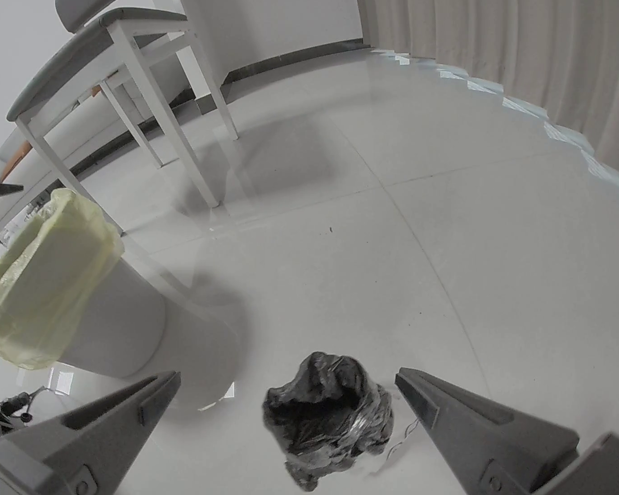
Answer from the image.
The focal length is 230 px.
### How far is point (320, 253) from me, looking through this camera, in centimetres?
approx. 36.3 cm

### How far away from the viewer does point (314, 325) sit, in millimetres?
approx. 291 mm

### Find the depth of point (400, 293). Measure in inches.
approx. 11.7 in

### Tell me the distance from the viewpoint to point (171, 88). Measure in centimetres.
approx. 109.6 cm

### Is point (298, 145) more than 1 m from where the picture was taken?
no

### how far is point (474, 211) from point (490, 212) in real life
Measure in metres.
approx. 0.031 m

